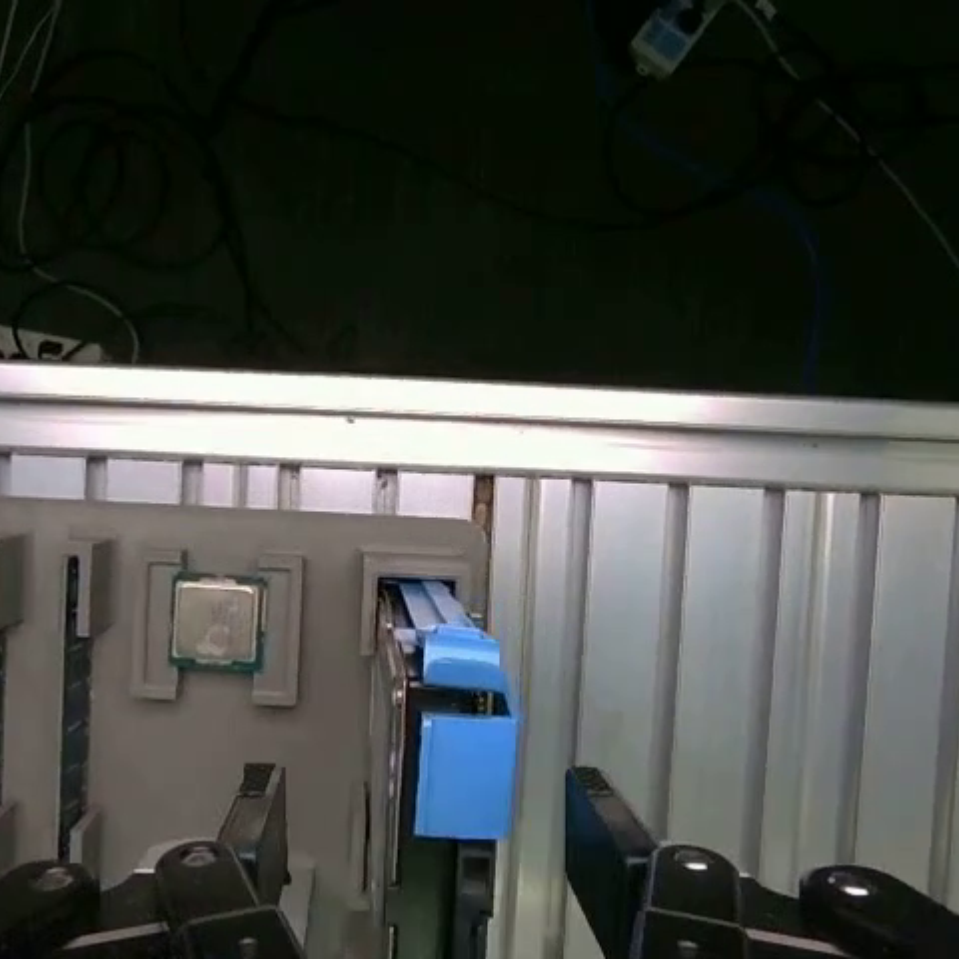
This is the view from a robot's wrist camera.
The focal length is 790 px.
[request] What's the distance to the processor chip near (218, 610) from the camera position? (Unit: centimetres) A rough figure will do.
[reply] 31 cm.
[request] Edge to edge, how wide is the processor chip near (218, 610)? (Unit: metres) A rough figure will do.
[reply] 0.03 m, roughly.
